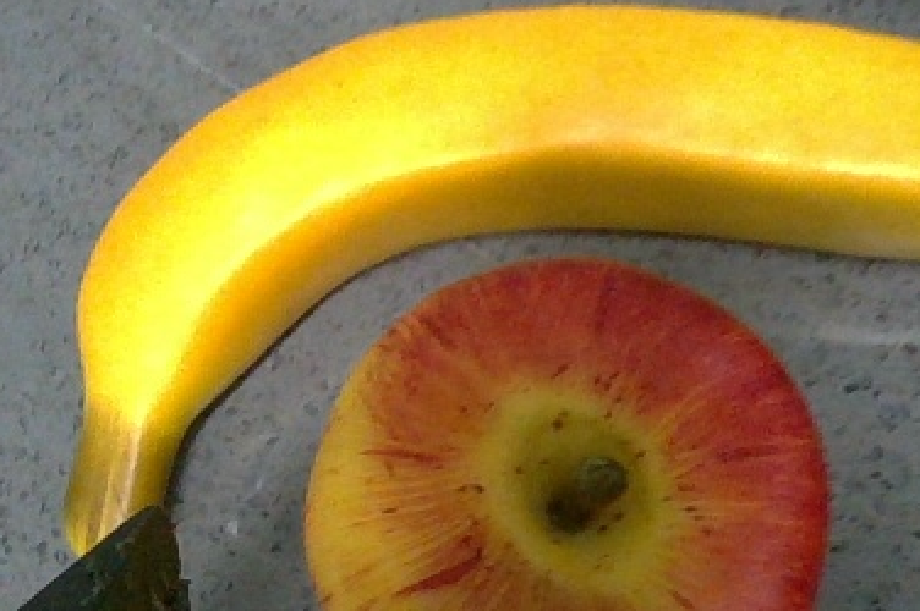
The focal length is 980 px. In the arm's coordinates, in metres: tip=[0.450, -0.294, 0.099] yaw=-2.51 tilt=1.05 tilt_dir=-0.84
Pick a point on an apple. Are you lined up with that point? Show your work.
Apple: at (566, 519)
Spot straight below the gripper: (572, 550)
Gap right in the image ~ -0.001 m
Gap up in the image ~ 0.004 m
Image right, in the arm's axes = (cos(yaw), sin(yaw)) = (cos(-2.51), sin(-2.51)) = (-0.807, -0.590)
Image up, in the arm's axes = (-sin(yaw), cos(yaw)) = (0.590, -0.807)
Move = gap right * image right + gap up * image up = -0.001 * (-0.807, -0.590) + 0.004 * (0.590, -0.807) = (0.003, -0.003) m
Goal = tip + move = (0.450, -0.294) + (0.003, -0.003) = (0.453, -0.297) m
Distance to move = sqrt(0.003**2 + (-0.003)**2) = 0.004 m
Lined up (within 0.02 m)? 0.004 < 0.02, so yes
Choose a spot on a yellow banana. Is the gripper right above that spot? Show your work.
Yellow banana: at (556, 164)
Spot straight below the gripper: (572, 550)
Gap right in the image ~ -0.001 m
Gap up in the image ~ 0.074 m
Image right, in the arm's axes = (cos(yaw), sin(yaw)) = (cos(-2.51), sin(-2.51)) = (-0.807, -0.590)
Image up, in the arm's axes = (-sin(yaw), cos(yaw)) = (0.590, -0.807)
Move = gap right * image right + gap up * image up = -0.001 * (-0.807, -0.590) + 0.074 * (0.590, -0.807) = (0.044, -0.059) m
Goal = tip + move = (0.450, -0.294) + (0.044, -0.059) = (0.494, -0.353) m
Distance to move = sqrt(0.044**2 + (-0.059)**2) = 0.074 m
Lined up (within 0.02 m)? 0.074 >= 0.02, so no
